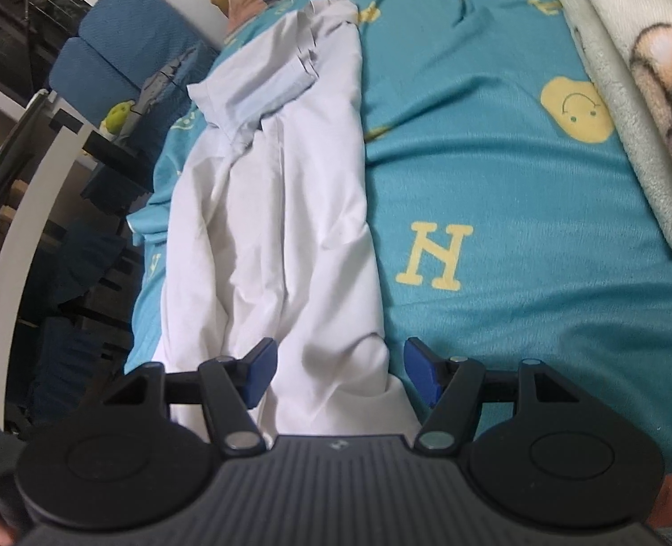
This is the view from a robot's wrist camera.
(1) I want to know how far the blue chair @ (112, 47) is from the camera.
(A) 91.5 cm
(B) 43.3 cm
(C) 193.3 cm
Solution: A
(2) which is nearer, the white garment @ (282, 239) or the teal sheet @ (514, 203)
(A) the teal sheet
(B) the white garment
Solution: A
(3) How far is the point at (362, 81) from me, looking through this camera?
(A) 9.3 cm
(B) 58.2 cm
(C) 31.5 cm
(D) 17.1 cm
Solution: C
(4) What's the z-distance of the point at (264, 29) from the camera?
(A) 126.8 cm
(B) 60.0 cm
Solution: B
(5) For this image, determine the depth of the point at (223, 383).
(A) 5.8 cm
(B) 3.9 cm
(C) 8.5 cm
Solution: C
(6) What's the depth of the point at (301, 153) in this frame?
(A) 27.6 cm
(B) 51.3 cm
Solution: A
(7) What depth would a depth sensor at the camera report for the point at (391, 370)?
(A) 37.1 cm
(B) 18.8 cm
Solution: B
